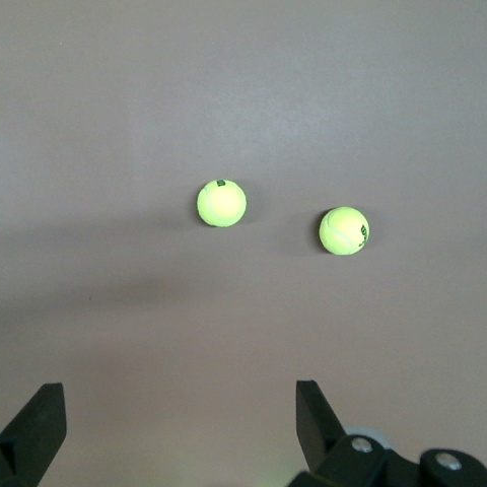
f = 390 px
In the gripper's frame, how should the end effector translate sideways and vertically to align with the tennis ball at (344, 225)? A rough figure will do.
right: 20 centimeters; up: 4 centimeters
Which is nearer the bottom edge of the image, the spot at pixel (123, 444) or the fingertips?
the spot at pixel (123, 444)
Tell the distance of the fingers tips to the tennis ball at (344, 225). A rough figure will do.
roughly 43 centimeters
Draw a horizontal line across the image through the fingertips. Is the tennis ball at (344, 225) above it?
yes
